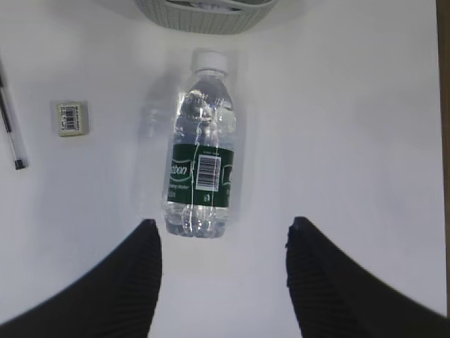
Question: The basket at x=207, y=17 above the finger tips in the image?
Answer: Yes.

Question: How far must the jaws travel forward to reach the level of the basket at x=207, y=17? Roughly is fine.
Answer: 243 mm.

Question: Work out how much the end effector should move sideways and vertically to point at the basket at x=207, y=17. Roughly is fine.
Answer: Left 10 mm / up 57 mm.

